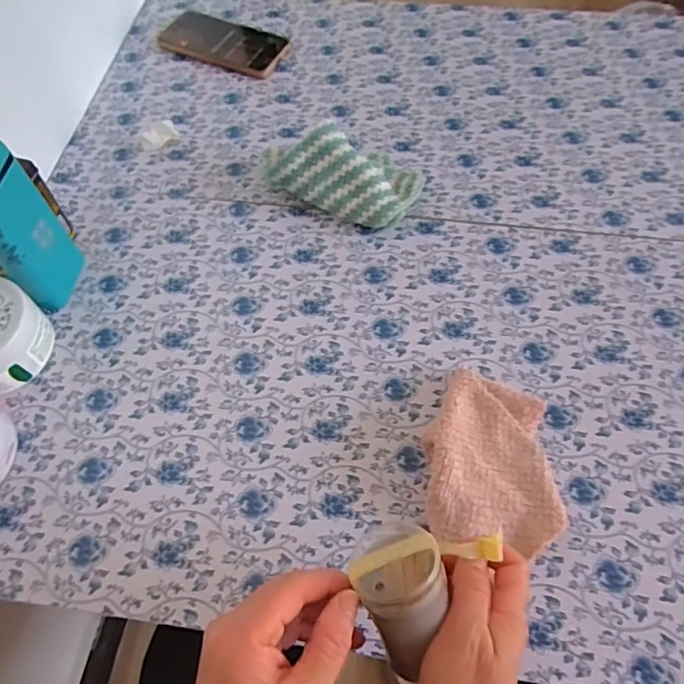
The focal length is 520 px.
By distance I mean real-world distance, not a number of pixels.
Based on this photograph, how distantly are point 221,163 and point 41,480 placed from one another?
368 mm

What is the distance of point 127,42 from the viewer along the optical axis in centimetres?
69.3

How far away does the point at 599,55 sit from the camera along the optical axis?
67.1 cm

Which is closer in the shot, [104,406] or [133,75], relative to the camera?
[104,406]

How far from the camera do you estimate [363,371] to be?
454 mm

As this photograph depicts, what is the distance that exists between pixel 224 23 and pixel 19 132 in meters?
0.317

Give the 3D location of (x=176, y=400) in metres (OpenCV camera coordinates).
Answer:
(-0.141, 0.050, 0.443)

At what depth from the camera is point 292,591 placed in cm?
25.3

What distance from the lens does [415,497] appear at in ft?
1.321

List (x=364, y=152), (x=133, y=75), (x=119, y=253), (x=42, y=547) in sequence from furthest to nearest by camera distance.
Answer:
(x=133, y=75) > (x=364, y=152) > (x=119, y=253) > (x=42, y=547)

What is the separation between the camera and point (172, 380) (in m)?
0.452

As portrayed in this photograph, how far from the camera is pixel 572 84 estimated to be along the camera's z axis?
64.3cm

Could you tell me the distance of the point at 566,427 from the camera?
430mm

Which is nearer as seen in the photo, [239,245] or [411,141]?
[239,245]

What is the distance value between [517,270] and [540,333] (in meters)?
0.073

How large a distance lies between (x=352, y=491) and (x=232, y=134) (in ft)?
1.414

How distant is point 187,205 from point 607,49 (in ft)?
1.894

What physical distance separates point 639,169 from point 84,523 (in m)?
0.640

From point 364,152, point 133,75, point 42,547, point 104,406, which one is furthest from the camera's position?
point 133,75

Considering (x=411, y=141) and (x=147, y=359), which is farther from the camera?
(x=411, y=141)

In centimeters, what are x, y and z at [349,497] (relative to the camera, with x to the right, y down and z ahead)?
(0.6, 12.1, 40.4)

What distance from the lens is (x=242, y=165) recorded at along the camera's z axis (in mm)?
578

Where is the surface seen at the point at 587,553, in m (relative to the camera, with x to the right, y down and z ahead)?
(0.182, 0.156, 0.383)
